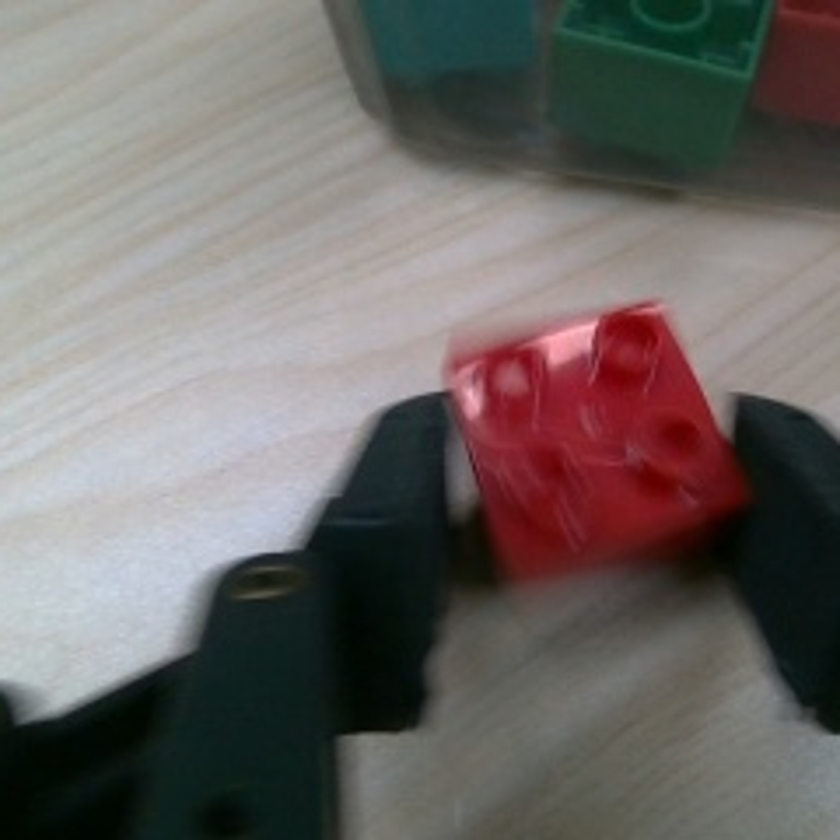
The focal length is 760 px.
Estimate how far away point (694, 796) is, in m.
0.096
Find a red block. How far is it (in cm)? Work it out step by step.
Position in the image: (589, 435)
Edges: (477, 479), (713, 413)
Apparent size = sqrt((713 - 477)**2 + (479 - 413)**2) = 245 px
Real size ~ 2.8 cm
Depth = focal length * real size / apparent size = 760 * 2.8 / 245 = 8.7 cm
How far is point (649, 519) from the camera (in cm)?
8.3
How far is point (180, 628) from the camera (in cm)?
10.6
